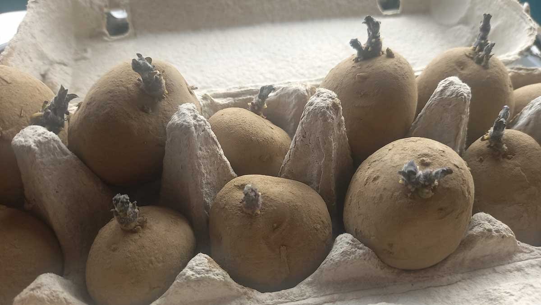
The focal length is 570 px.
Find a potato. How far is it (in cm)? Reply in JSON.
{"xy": [373, 95], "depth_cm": 23.5}
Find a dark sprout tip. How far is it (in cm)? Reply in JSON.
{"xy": [422, 178], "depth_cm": 19.6}
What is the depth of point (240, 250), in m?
0.209
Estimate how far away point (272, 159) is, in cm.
24.7
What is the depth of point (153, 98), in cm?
22.9
